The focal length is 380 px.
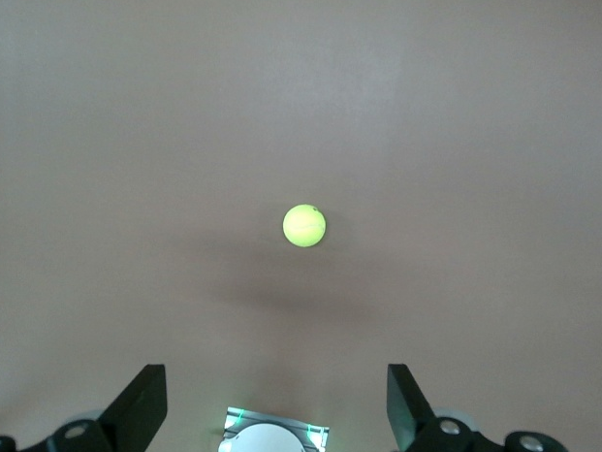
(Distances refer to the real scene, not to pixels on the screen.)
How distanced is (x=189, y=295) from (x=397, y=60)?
513 mm

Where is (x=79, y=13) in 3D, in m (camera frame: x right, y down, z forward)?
(-0.346, -0.331, 0.582)

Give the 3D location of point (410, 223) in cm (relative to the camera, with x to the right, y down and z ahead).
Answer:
(17.7, -0.4, 60.9)

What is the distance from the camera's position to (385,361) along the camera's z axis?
0.66 metres

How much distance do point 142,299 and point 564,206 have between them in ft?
2.37

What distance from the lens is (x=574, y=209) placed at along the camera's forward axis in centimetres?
58.3

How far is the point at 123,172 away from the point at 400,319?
530 mm

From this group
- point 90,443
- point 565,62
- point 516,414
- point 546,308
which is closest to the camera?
point 90,443

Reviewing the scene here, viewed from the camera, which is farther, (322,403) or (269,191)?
(322,403)

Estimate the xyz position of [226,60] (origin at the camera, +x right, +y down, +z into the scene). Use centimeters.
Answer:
(-11.5, -25.5, 57.9)

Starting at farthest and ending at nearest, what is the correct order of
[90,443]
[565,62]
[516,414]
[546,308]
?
[516,414]
[546,308]
[565,62]
[90,443]

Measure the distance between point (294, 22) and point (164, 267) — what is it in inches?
17.71

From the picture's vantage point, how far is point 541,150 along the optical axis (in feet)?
1.87

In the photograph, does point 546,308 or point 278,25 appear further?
point 546,308

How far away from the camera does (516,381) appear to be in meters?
0.65

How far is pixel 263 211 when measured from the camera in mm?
622

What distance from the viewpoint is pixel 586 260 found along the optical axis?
59.7 centimetres

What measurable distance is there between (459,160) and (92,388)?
78.0 cm

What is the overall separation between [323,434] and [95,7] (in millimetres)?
819

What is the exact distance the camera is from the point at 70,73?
0.60m

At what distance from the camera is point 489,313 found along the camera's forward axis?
2.056 feet

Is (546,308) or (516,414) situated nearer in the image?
(546,308)

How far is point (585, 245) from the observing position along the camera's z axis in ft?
1.95
